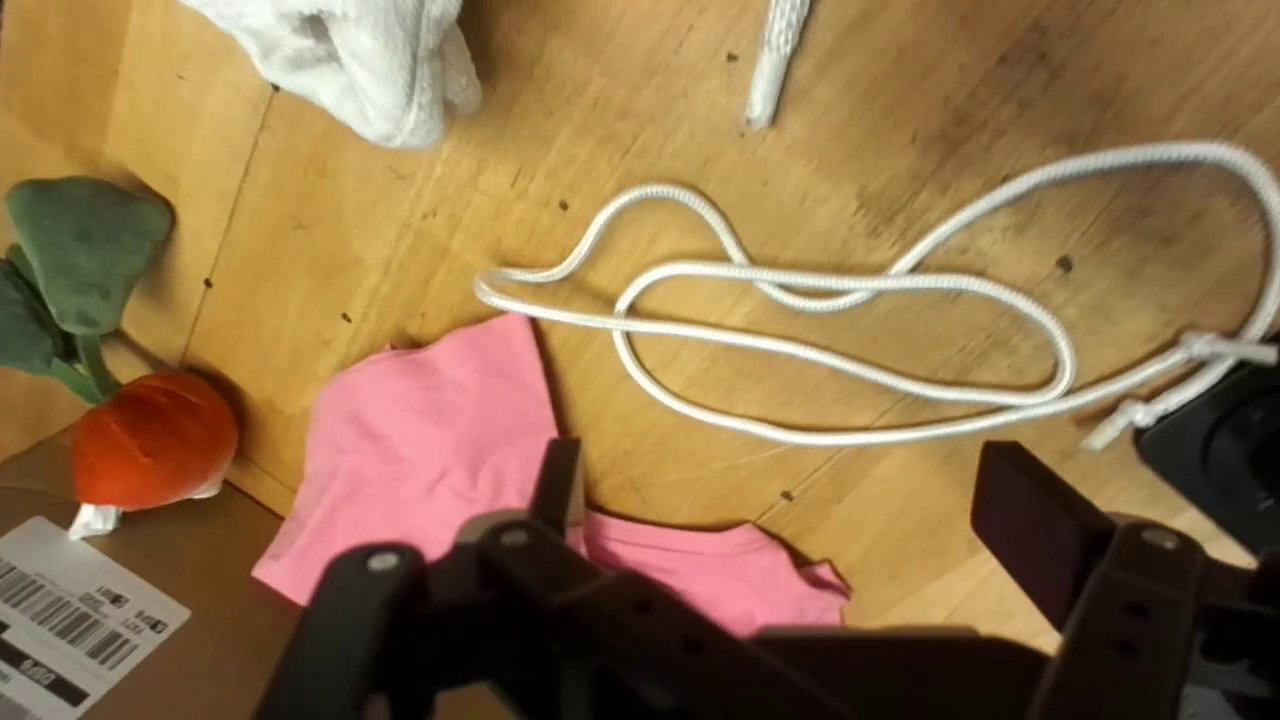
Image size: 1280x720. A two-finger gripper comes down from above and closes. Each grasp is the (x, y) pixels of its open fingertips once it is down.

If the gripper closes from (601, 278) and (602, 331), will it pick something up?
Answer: Yes

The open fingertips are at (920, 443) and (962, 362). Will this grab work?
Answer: No

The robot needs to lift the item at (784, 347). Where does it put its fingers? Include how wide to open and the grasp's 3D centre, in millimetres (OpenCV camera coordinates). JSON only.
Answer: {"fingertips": [[613, 363], [637, 261]], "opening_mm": 52, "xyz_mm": [-8, -22, 323]}

